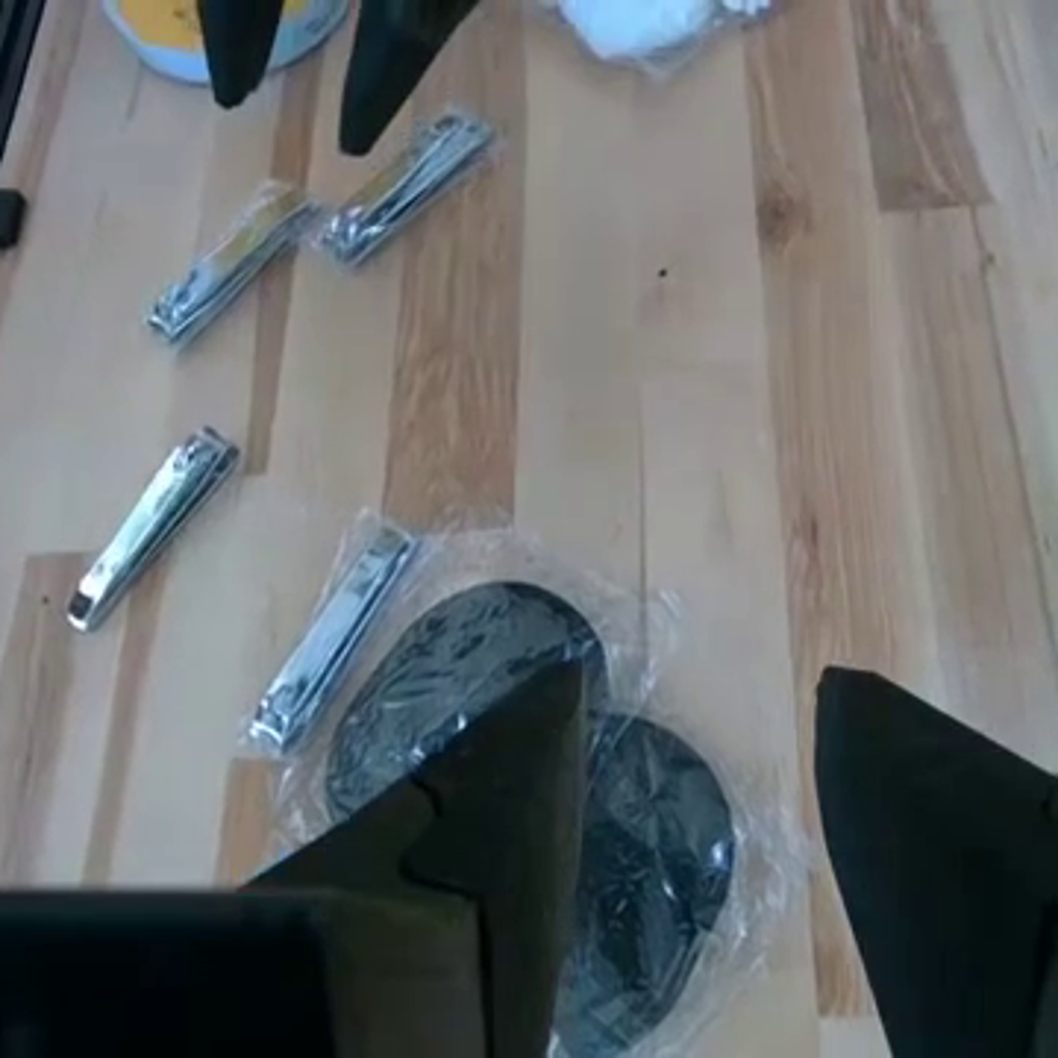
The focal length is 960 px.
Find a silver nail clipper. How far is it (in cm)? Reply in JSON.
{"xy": [201, 459], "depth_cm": 33.0}
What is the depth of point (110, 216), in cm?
39.3
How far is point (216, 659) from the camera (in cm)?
31.4
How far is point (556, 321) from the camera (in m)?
0.346
